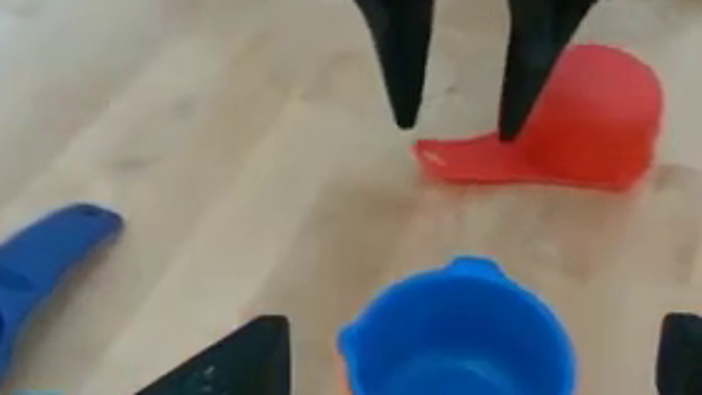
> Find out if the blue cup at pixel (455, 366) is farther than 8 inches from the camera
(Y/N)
Y
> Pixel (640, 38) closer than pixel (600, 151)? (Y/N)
N
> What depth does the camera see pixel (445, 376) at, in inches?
13 inches
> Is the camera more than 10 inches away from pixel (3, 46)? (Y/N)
Y
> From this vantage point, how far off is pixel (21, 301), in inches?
14 inches
